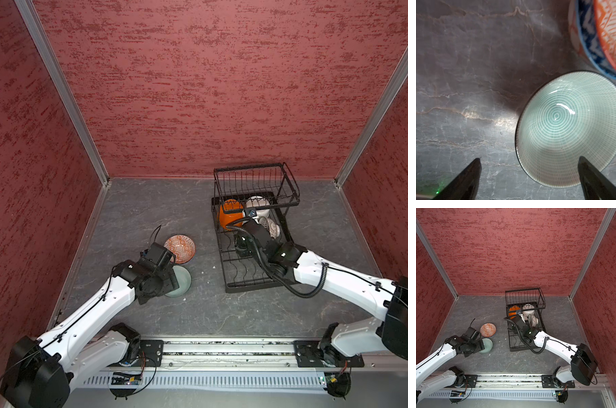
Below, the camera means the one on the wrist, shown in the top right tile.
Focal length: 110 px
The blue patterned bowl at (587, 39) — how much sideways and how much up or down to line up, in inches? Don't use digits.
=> right: two inches and up: three inches
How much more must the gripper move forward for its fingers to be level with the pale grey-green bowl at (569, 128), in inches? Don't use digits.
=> two inches
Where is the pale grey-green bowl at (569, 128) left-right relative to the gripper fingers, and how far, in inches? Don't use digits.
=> right: two inches
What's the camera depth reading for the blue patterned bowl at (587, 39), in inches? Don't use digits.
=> three inches
